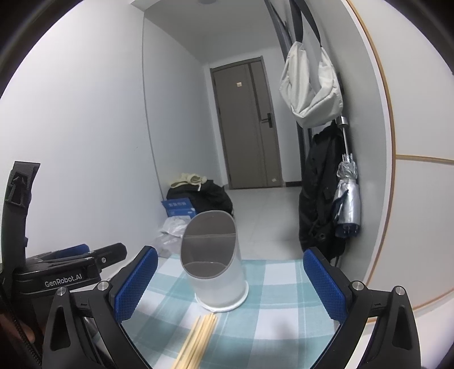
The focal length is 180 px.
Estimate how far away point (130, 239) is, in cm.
109.6
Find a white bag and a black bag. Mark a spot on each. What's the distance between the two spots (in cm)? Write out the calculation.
White bag: pixel (314, 109), depth: about 39.1 cm
Black bag: pixel (212, 196), depth: about 146.5 cm
Gap in the image plane: about 45.4 cm
Depth gap = 146.5 - 39.1 = 107.4 cm
Total distance = sqrt(gap in the image plane^2 + depth gap^2) = sqrt(45.4^2 + 107.4^2) = 116.6 cm
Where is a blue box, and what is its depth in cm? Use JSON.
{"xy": [178, 206], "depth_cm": 142.7}
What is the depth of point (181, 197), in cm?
139.1
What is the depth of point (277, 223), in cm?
150.5
